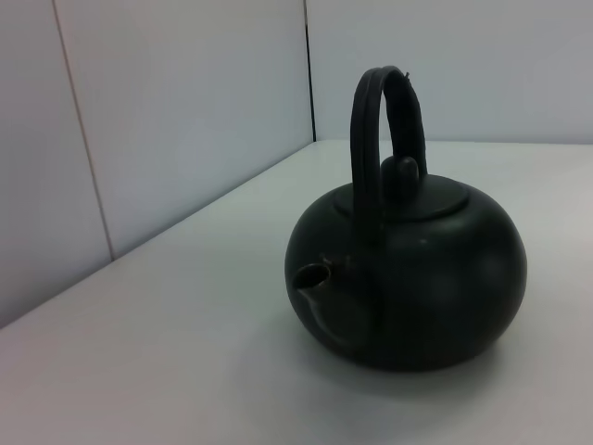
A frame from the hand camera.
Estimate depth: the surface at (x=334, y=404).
Approx. 292 mm

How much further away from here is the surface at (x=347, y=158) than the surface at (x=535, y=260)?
Approx. 312 mm

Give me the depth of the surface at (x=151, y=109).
Approx. 525 mm

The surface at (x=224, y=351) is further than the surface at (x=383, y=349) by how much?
Approx. 62 mm

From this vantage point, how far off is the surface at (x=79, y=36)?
Approx. 447 mm

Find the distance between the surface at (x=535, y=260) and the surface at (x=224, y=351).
Approx. 233 mm

